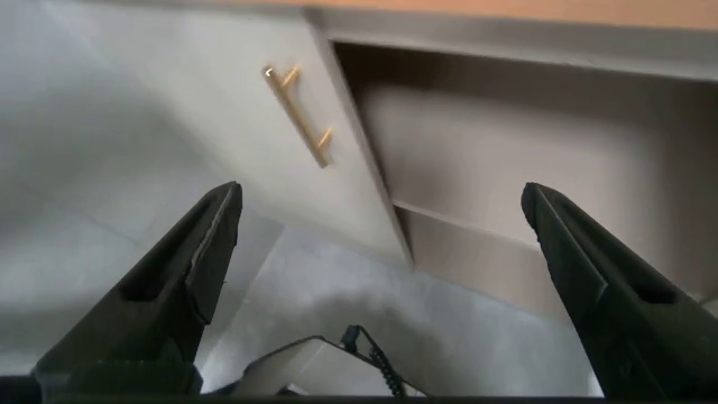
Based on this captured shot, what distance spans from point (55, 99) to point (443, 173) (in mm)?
548

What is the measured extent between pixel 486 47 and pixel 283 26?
0.149 m

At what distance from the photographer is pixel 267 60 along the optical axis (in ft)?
1.073

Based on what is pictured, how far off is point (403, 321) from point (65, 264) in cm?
67.7

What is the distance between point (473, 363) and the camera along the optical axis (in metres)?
0.802

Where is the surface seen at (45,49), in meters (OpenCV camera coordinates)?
(-0.397, -0.195, 0.469)

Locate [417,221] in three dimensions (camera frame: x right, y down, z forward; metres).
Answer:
(0.130, 0.041, 0.804)

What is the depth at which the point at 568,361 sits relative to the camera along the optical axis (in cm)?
75.5

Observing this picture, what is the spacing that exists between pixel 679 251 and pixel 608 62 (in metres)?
0.343

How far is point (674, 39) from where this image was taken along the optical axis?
0.555ft

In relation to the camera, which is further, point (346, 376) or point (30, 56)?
point (346, 376)

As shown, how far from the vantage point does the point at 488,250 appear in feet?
2.432

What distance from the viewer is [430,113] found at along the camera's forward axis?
60.7 centimetres

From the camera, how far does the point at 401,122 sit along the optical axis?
611 millimetres

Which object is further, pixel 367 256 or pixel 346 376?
pixel 367 256

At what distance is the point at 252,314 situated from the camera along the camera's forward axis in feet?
3.286

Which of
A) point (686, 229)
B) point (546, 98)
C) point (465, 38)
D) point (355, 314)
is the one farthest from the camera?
point (355, 314)

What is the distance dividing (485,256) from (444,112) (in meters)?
0.309

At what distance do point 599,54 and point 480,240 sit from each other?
0.592 meters

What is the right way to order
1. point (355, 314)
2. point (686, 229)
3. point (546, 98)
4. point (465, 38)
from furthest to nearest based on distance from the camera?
1. point (355, 314)
2. point (546, 98)
3. point (686, 229)
4. point (465, 38)

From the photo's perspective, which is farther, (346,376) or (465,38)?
(346,376)

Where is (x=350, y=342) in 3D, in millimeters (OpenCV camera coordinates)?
(-14, 261, 691)

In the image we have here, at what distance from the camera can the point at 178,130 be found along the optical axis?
26.35 inches
